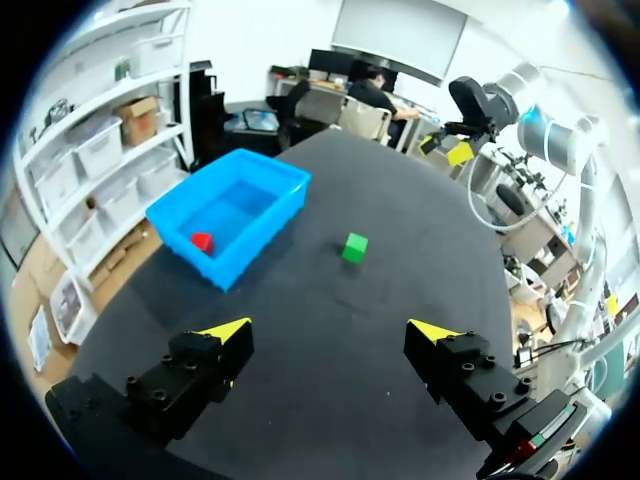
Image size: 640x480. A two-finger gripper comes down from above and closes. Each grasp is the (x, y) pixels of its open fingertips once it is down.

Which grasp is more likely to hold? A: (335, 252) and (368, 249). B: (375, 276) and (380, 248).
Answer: A

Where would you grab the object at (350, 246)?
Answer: [[338, 245], [367, 256]]

